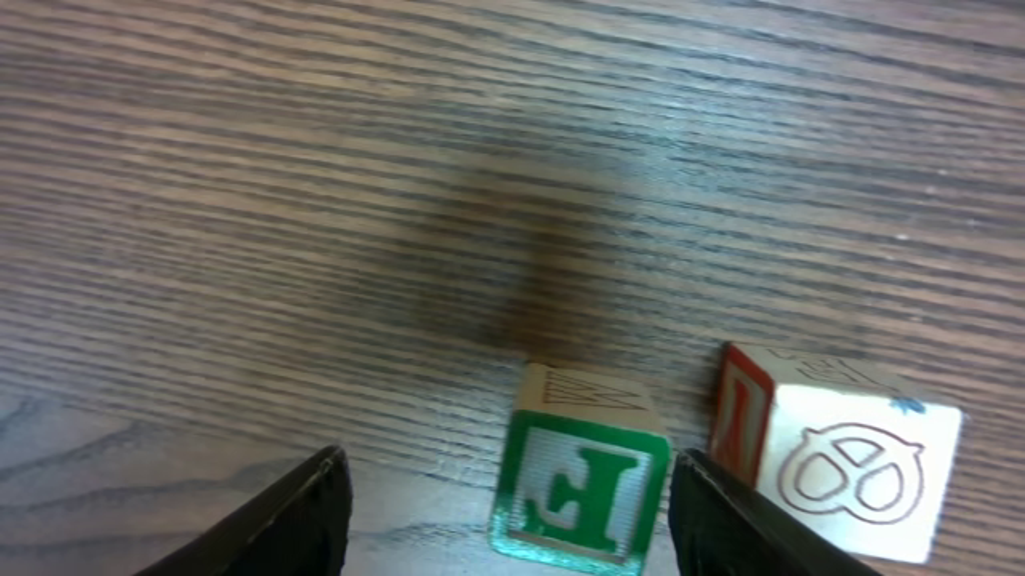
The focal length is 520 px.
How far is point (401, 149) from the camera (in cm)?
12.1
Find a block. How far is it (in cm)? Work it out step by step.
Location: (588, 453)
Edge pixels: (503, 455), (661, 486)
Apparent size = √((661 - 503)² + (486 - 455)²) = 161 px
Actual size ≈ 2.9 cm
Distance = focal length × actual size / apparent size = 520 × 2.9 / 161 = 9.4 cm
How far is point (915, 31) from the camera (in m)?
0.105
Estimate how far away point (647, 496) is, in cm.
9.3
